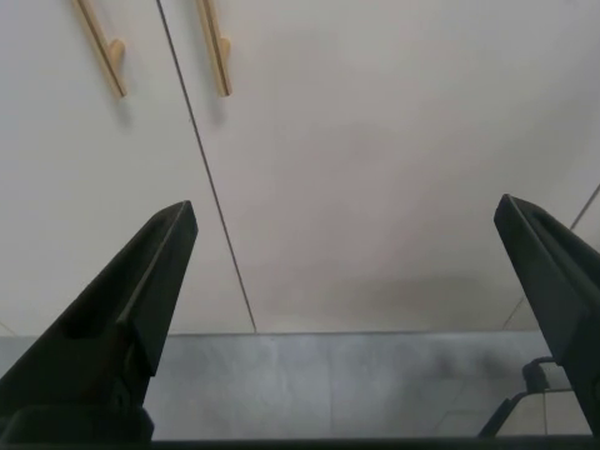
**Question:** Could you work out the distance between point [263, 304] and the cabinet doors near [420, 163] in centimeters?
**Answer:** 32.2 cm

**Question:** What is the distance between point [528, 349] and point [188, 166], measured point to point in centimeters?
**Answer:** 70.6 cm

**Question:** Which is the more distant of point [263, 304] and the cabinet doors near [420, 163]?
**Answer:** point [263, 304]

